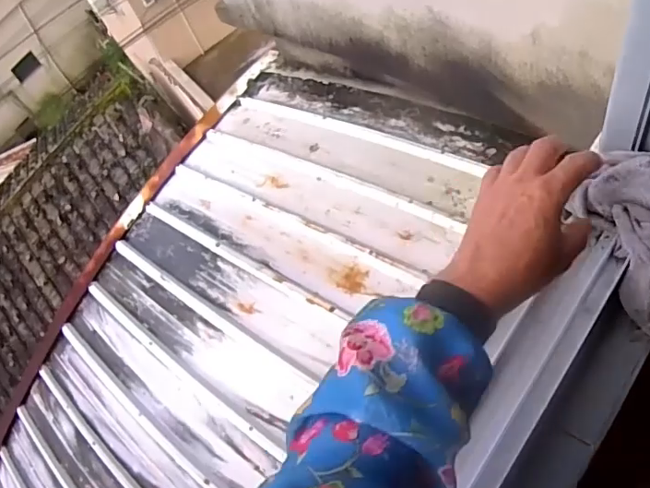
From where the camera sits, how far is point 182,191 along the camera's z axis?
7.886 ft

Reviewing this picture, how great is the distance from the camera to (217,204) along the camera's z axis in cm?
227.4

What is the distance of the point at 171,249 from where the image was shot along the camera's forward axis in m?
2.258

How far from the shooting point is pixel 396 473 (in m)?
0.281

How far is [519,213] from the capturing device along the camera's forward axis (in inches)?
13.95

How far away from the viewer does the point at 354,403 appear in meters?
0.295

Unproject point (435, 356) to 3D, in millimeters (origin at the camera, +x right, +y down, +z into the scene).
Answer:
(60, 61, 302)

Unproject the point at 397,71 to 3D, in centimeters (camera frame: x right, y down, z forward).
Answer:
(21.9, -60.8, 194.9)

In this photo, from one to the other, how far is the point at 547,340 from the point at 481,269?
14.6cm

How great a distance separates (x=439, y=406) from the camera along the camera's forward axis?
29.7 centimetres

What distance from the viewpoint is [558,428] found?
40.7cm

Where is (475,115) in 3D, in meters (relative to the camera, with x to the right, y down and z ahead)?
(0.501, -0.461, 1.936)

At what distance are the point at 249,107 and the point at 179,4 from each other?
2843 mm

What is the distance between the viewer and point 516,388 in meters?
0.430
